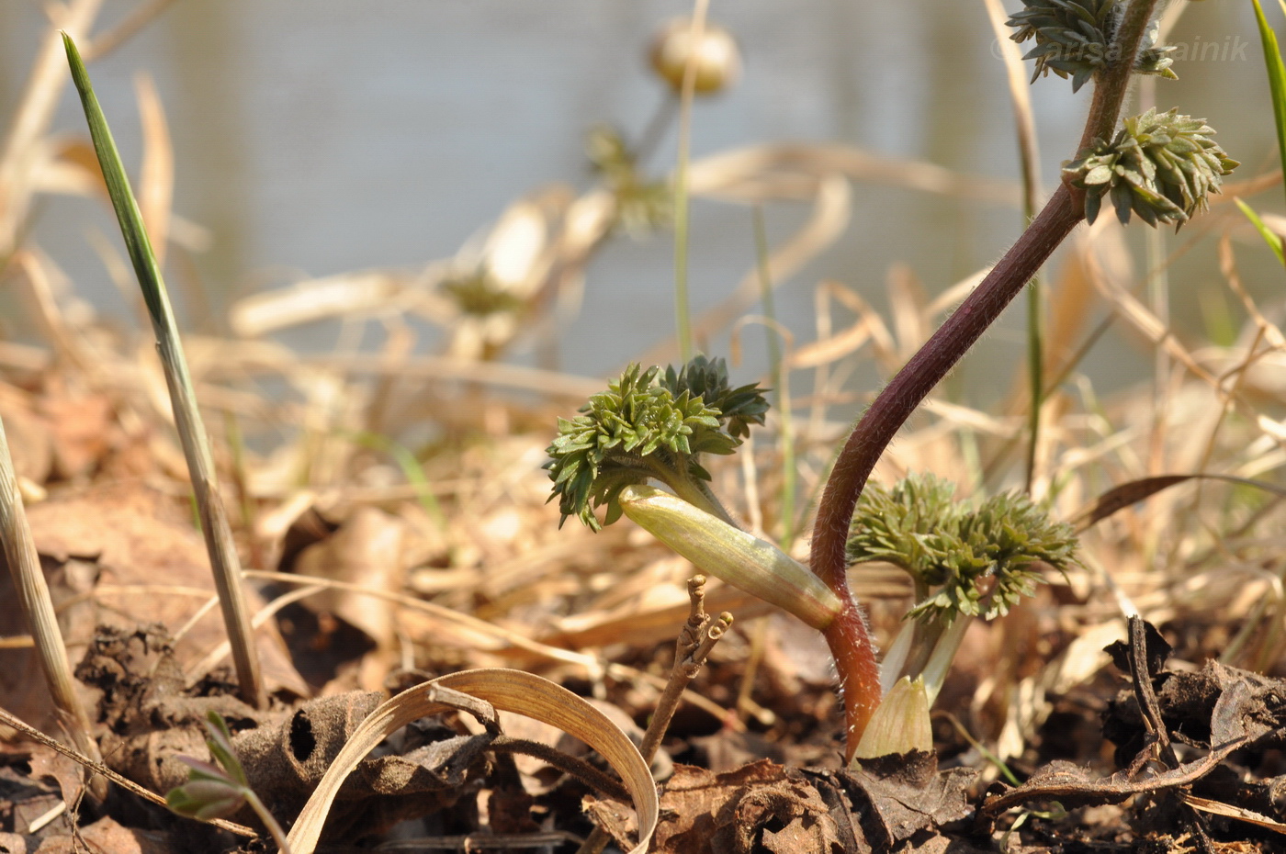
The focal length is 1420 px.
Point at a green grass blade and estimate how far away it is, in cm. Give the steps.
Position in the image: (176, 392)
Edge pixels: (68, 38), (264, 706)
Apparent size = √((264 − 68)² + (706 − 38)²) = 696 px
True size ≈ 7.0 cm
Depth = focal length × true size ÷ apparent size = 1420 × 7.0 ÷ 696 = 14.3 cm
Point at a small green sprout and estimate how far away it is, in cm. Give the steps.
Position in the image: (651, 437)
Edge pixels: (553, 487), (756, 386)
Apparent size = √((756 − 553)² + (487 − 386)²) = 227 px
True size ≈ 2.1 cm
Depth = focal length × true size ÷ apparent size = 1420 × 2.1 ÷ 227 = 13.1 cm
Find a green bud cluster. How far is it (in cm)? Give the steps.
Position in the image: (958, 544)
Edge pixels: (851, 526), (1071, 562)
Apparent size = √((1071 − 851)² + (562 − 526)²) = 223 px
True size ≈ 2.3 cm
Depth = focal length × true size ÷ apparent size = 1420 × 2.3 ÷ 223 = 14.6 cm
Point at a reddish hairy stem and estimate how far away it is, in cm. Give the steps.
Position in the image: (891, 421)
Edge pixels: (849, 753), (1061, 185)
Apparent size = √((1061 − 849)² + (753 − 185)²) = 606 px
True size ≈ 5.7 cm
Depth = focal length × true size ÷ apparent size = 1420 × 5.7 ÷ 606 = 13.4 cm
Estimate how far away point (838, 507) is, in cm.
13.6
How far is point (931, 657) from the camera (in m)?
0.145
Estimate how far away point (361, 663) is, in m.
0.190
